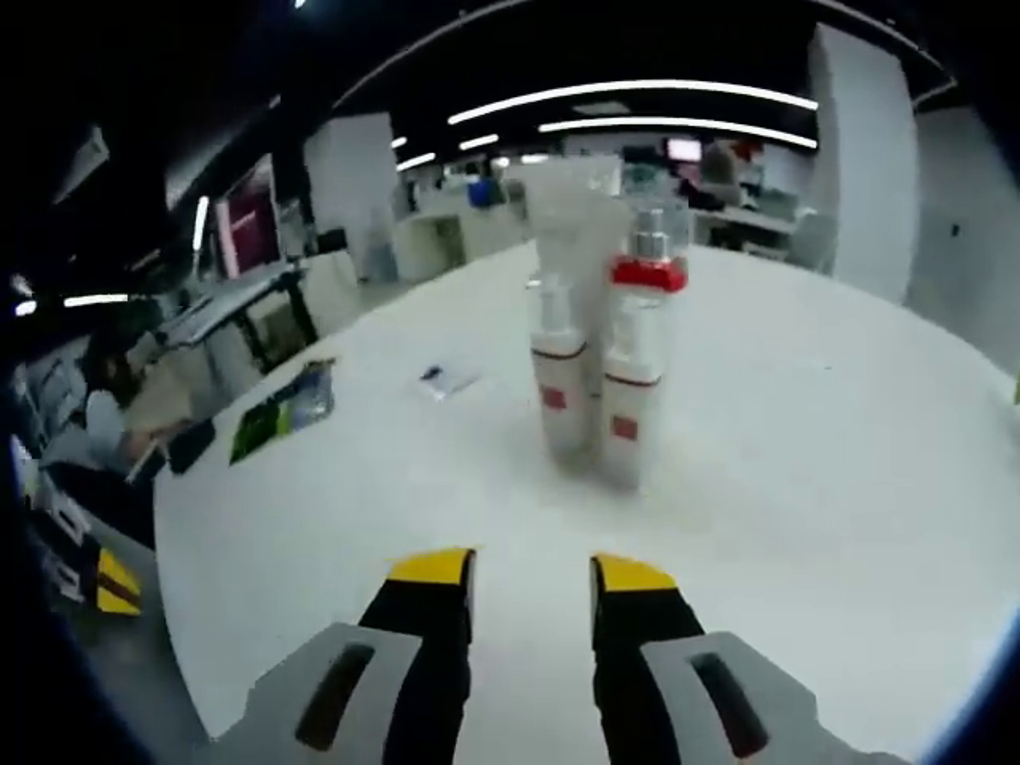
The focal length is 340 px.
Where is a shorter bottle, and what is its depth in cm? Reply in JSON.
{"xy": [558, 338], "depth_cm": 17.8}
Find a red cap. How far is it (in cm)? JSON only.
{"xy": [660, 274], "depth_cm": 14.7}
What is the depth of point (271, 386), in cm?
38.6
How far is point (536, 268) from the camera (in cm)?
64.2
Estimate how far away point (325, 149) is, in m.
2.667
